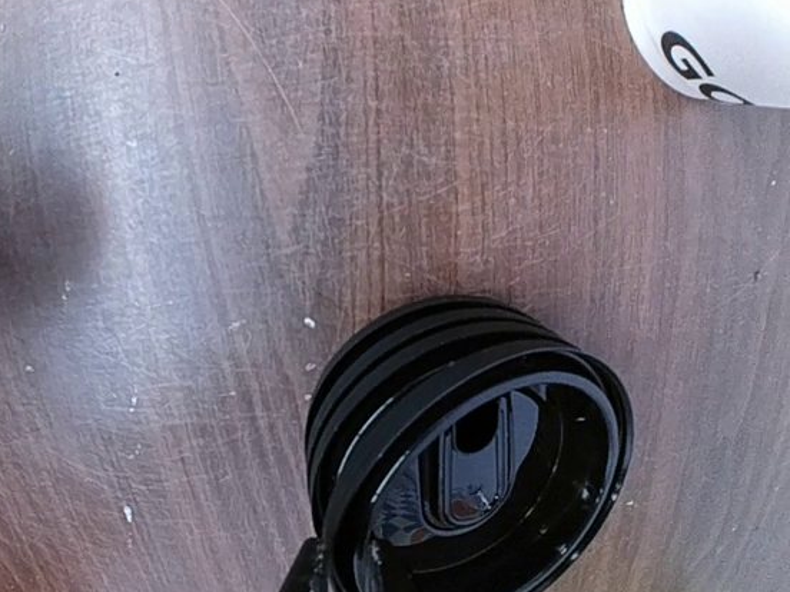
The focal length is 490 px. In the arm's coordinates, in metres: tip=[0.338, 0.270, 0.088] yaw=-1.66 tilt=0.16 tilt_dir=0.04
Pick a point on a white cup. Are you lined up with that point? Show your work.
White cup: pixel (709, 23)
Spot straight below the gripper: (347, 562)
Offset right in the image ≈ 0.095 m
Offset up in the image ≈ 0.121 m
Image right, in the arm's axes = (cos(yaw), sin(yaw)) = (cos(-1.66), sin(-1.66)) = (-0.089, -0.996)
Image up, in the arm's axes = (-sin(yaw), cos(yaw)) = (0.996, -0.089)
Move = offset right × image right + offset up × image up = 0.095 × (-0.089, -0.996) + 0.121 × (0.996, -0.089) = (0.112, -0.105) m
Target = tip + move = (0.338, 0.270) + (0.112, -0.105) = (0.450, 0.165) m
Distance to move = √(0.112² + (-0.105)²) = 0.154 m
Lined up (within 0.02 m)? 0.154 ≥ 0.02, so no
